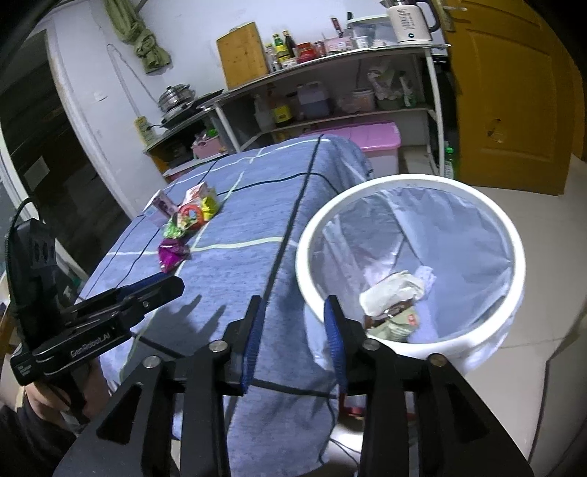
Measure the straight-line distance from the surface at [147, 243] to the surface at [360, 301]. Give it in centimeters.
42.8 cm

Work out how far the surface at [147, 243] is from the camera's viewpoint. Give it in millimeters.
412 mm

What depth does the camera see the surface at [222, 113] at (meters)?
0.976 m

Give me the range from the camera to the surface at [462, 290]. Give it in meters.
0.221 m

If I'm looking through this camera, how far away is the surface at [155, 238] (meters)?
0.413 m

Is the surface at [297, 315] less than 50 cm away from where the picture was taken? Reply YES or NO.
YES

